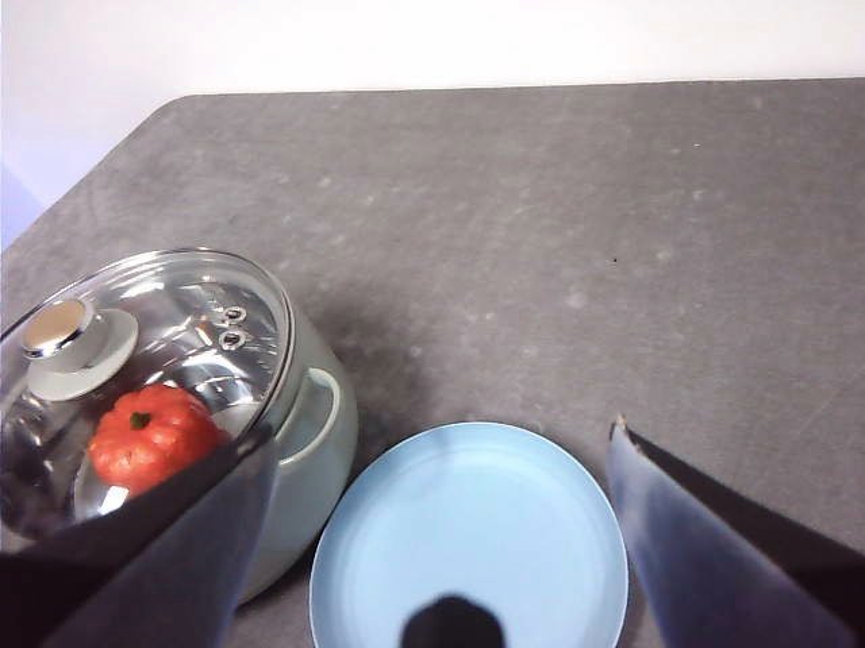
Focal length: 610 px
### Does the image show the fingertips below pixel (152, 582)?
No.

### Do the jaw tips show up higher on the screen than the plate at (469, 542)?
Yes.

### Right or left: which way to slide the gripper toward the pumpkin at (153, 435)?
Left.

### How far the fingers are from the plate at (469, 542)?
30.0 cm.

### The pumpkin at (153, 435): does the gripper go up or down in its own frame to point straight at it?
Down.

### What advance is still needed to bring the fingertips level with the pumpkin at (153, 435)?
23.4 cm.

